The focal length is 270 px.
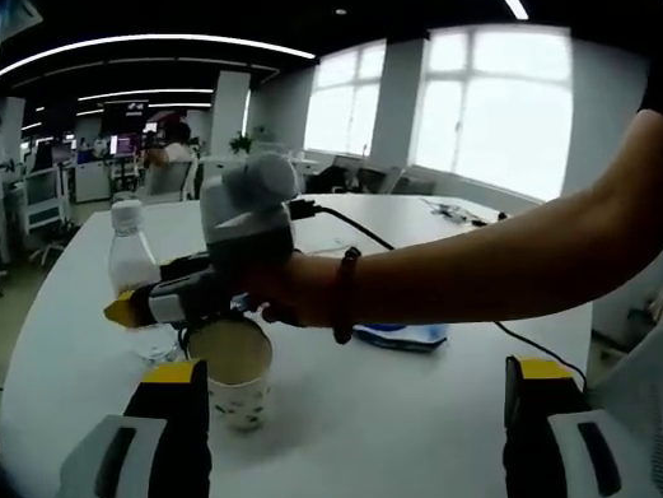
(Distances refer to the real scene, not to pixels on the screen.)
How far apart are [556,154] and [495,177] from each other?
67.3 cm

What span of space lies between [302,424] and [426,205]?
4.344ft

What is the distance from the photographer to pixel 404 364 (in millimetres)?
294

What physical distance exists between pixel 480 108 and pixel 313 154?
9.314 feet

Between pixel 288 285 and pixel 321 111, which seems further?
pixel 321 111

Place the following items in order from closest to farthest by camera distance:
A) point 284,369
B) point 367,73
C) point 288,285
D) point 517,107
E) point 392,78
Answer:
point 288,285
point 284,369
point 517,107
point 392,78
point 367,73

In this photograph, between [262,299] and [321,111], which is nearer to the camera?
[262,299]

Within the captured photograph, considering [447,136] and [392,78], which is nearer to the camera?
[447,136]

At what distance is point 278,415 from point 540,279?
9.54 inches

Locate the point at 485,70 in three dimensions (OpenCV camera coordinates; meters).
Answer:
(1.513, -1.801, 1.939)

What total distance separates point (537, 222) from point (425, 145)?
297.3 centimetres

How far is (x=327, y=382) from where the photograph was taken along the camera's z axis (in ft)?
0.858

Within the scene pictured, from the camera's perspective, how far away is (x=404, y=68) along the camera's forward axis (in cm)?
264.9

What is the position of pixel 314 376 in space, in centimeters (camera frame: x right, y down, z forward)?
(-1.9, 13.7, 26.9)

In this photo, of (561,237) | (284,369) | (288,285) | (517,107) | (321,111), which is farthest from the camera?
(321,111)

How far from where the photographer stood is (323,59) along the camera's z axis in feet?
12.836

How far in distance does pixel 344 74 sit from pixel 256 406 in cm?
444.3

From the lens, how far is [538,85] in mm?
1547

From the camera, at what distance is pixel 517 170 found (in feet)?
6.371

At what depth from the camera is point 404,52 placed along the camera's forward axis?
2596mm

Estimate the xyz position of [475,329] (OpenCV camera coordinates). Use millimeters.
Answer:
(224, 127, 366)

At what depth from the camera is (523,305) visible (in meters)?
0.143

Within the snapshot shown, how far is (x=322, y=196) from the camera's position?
1212 mm
